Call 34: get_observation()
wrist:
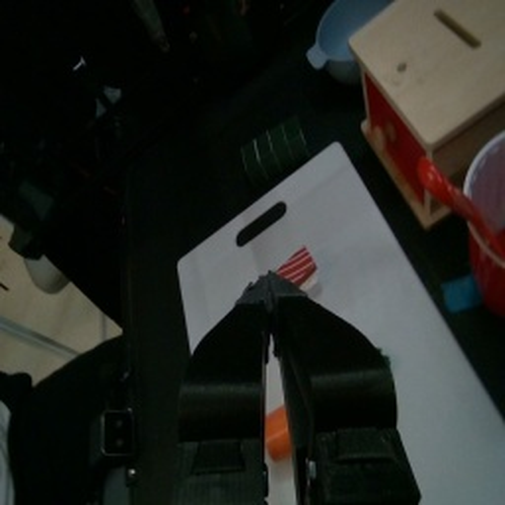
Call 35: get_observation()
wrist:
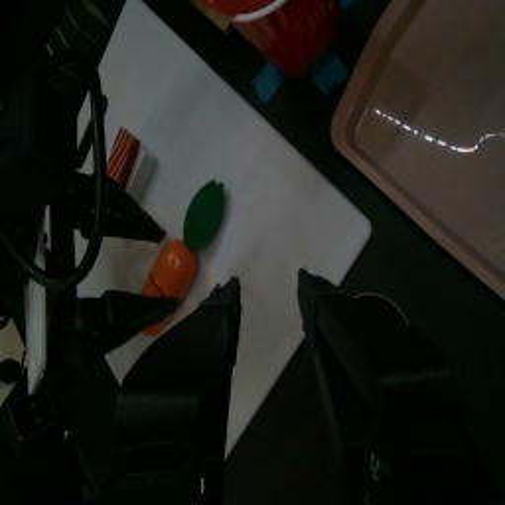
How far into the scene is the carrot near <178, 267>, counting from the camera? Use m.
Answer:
0.293
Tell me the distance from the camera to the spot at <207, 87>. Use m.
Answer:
0.334
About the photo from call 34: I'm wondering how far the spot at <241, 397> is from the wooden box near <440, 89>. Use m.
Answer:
0.308
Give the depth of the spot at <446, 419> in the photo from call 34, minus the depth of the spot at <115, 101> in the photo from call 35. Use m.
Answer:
-0.118
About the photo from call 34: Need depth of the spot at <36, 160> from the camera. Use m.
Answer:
0.698
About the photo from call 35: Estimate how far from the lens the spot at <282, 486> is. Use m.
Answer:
0.273
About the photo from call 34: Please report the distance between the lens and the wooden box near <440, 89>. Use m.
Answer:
0.282
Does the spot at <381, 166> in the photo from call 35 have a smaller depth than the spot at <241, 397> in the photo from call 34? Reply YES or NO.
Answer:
NO
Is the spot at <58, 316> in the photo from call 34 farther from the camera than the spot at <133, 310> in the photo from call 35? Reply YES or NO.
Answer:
YES
